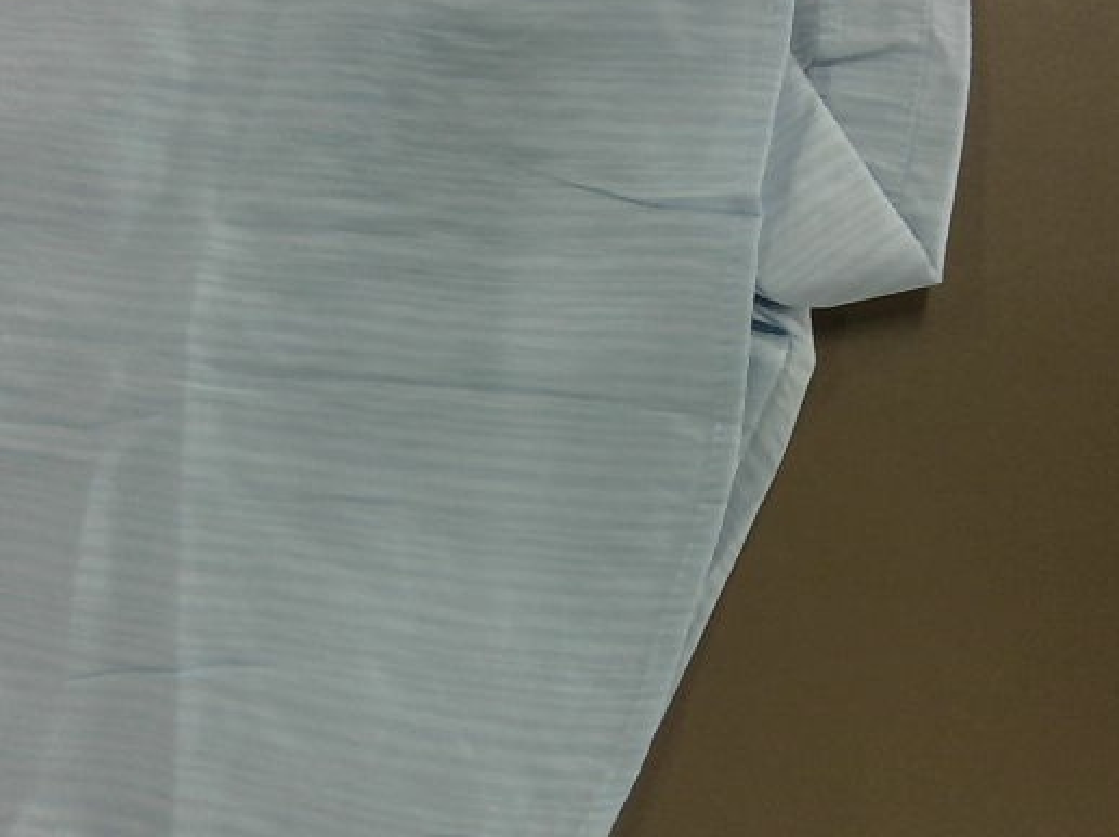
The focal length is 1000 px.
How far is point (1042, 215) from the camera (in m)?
0.267
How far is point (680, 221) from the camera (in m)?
0.270
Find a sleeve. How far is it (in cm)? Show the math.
Pixel: (862, 161)
Edges: (792, 42), (968, 62)
Apparent size = √((968 - 792)² + (62 - 42)²) = 177 px
Actual size ≈ 4.8 cm
Depth = focal length · actual size / apparent size = 1000 · 4.8 / 177 = 27.1 cm
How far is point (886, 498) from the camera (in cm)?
26.0
